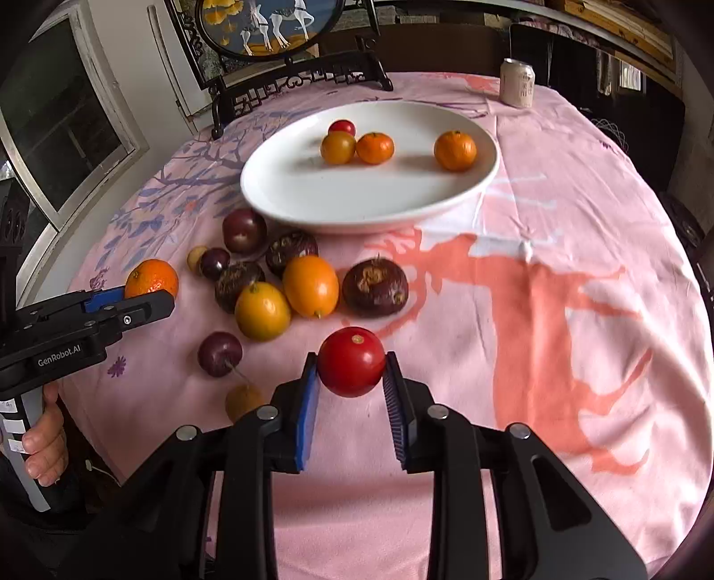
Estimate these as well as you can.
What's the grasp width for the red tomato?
From the image, the width of the red tomato is estimated at 29 millimetres.
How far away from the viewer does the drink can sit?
The drink can sits 301 millimetres from the camera.
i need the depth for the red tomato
The red tomato appears at a camera distance of 106 millimetres.
